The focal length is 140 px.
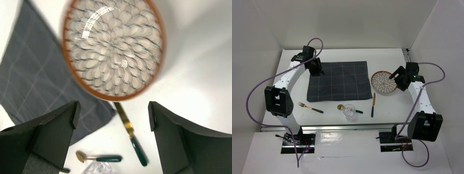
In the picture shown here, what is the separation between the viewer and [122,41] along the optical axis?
0.26 metres

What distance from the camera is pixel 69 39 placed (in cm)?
28.4

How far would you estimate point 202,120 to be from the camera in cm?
25.2

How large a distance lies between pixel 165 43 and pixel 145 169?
30.0 cm

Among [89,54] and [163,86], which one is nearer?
[163,86]

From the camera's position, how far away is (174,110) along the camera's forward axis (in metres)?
0.27

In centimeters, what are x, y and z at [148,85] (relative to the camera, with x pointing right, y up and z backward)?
(5.0, 0.1, -24.5)

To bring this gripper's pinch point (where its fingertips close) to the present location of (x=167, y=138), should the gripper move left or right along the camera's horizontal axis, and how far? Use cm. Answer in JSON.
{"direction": "right", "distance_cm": 3.9}

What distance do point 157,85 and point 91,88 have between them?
0.441 feet

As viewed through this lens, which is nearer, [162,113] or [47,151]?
[47,151]

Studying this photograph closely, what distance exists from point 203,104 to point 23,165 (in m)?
0.26

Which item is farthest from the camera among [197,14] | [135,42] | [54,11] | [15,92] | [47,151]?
[15,92]

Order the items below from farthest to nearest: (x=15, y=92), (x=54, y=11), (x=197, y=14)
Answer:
(x=15, y=92)
(x=54, y=11)
(x=197, y=14)

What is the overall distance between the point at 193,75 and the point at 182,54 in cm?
3.8

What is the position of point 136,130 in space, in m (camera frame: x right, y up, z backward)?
(0.040, -0.102, -0.324)

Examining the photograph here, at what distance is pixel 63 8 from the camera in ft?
0.99

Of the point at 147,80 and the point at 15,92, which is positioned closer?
the point at 147,80

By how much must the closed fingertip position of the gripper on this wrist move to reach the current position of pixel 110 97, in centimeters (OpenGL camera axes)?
(-1.1, -0.4, -13.6)

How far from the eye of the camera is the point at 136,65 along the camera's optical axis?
265mm

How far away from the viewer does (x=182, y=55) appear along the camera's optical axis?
0.23 meters

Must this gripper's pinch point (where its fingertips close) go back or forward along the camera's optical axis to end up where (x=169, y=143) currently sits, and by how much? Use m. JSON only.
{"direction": "back", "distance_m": 0.054}

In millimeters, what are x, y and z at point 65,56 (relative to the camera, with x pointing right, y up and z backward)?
(-110, 60, -293)

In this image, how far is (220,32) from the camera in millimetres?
200

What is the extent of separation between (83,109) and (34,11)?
268 millimetres

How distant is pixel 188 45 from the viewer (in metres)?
0.22

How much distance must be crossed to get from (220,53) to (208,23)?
0.156 feet

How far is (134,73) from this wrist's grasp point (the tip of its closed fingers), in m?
0.13
